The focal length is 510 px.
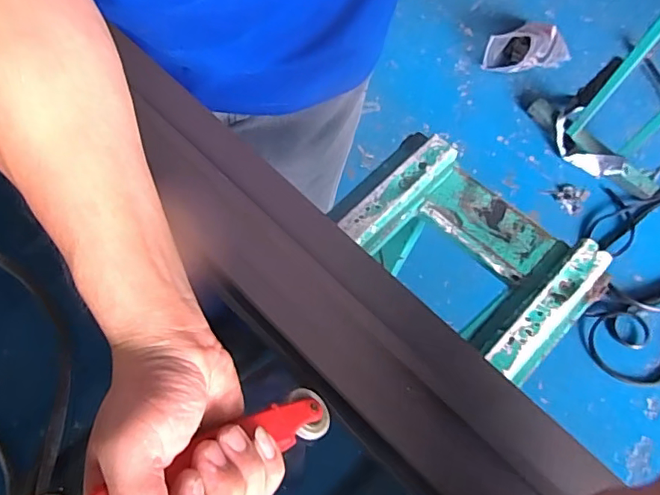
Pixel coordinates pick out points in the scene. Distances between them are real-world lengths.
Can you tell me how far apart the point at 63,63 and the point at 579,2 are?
212.7 centimetres

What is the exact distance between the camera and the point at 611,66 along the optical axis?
179.1 cm

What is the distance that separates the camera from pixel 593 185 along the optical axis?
159.9 centimetres

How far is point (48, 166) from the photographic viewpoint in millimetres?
249

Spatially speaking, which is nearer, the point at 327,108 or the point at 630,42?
the point at 327,108

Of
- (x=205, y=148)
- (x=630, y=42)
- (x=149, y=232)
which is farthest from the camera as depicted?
(x=630, y=42)

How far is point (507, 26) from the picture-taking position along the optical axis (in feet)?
6.144

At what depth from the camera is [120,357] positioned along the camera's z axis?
0.812 feet

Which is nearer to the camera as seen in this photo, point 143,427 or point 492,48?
point 143,427

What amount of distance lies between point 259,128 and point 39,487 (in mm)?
402

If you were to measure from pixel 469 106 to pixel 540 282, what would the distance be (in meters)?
1.373

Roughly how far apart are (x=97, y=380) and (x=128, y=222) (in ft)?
0.482

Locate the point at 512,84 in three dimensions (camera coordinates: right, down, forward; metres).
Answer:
(0.548, -0.495, 1.762)

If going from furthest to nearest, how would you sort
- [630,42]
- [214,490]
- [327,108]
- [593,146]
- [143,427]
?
[630,42] → [593,146] → [327,108] → [214,490] → [143,427]

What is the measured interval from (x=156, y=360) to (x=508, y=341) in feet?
0.897

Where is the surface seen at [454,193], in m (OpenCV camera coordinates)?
(0.103, -0.044, 0.473)

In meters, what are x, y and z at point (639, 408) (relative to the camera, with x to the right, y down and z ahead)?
(0.736, 0.400, 1.325)

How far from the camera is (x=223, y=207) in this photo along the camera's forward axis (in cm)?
40.1

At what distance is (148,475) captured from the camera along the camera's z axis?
20.1 cm

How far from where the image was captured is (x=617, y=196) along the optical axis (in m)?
1.596

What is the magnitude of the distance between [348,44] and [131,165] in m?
0.255

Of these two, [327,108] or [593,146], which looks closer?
[327,108]

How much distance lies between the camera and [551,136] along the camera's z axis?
1.657 m
